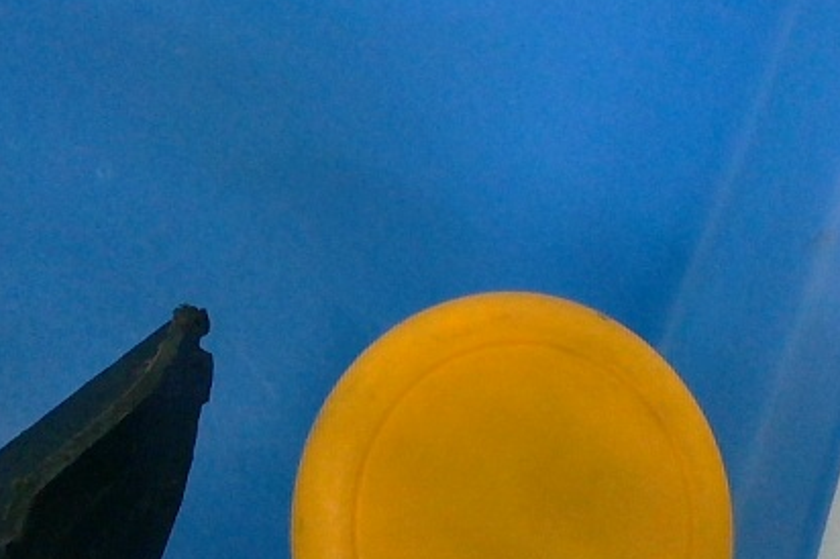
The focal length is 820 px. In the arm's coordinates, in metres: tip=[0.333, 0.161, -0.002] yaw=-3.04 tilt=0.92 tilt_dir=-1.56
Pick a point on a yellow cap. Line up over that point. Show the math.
Yellow cap: at (514, 472)
Going straight down, the gripper lands at: (537, 354)
Gap right in the image ≈ -0.006 m
Gap up in the image ≈ -0.014 m
Image right, in the arm's axes = (cos(yaw), sin(yaw)) = (cos(-3.04), sin(-3.04)) = (-0.995, -0.101)
Image up, in the arm's axes = (-sin(yaw), cos(yaw)) = (0.101, -0.995)
Move = gap right × image right + gap up × image up = -0.006 × (-0.995, -0.101) + (-0.014) × (0.101, -0.995) = (0.005, 0.015) m
Target = tip + move = (0.333, 0.161) + (0.005, 0.015) = (0.338, 0.176) m
Length of the move = √(0.005² + 0.015²) = 0.016 m
Already lined up (within 0.02 m)? 0.016 < 0.02, so yes
